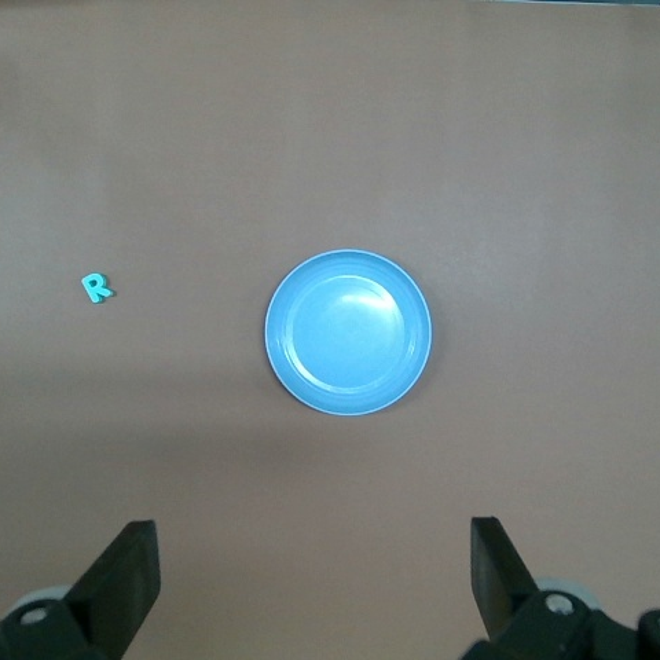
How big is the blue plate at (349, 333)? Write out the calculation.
True size: about 19.5 cm
Opposite edges: (266, 332), (431, 332)
Size in pixels = 431 - 266 = 165 px
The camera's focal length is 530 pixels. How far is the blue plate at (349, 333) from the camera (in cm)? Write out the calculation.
Depth = focal length * true size / size in pixels = 530 * 19.5 / 165 = 62.6 cm
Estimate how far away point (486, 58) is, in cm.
63.4
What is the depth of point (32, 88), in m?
0.644
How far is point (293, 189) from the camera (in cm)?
64.5
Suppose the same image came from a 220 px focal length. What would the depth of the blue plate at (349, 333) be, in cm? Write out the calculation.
Depth = focal length * true size / size in pixels = 220 * 19.5 / 165 = 26.0 cm
